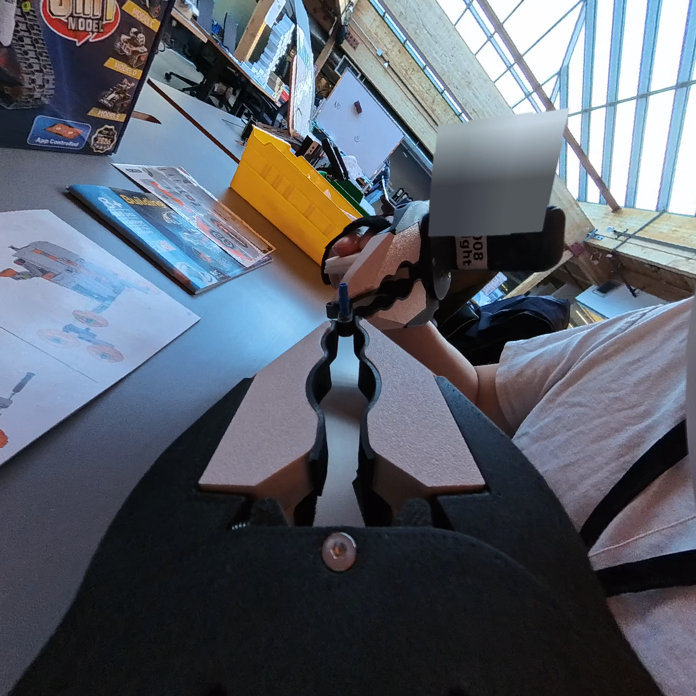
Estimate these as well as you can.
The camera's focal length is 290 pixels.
Q1. what depth is the point at 535,482 at
A1. 64mm

Q2. Which is closer: the point at 680,245, the point at 546,307?
A2. The point at 546,307

Q3. depth of the point at 224,35
A3. 4104mm

Q4. What is the depth separation between the point at 23,623 and the point at 655,100, the farther of the two?
A4. 4300mm

Q5. Find the depth of the point at 342,371.
A5. 352mm

Q6. Estimate the real-world distance between the point at 535,482 and the point at 342,371.
A6. 292mm

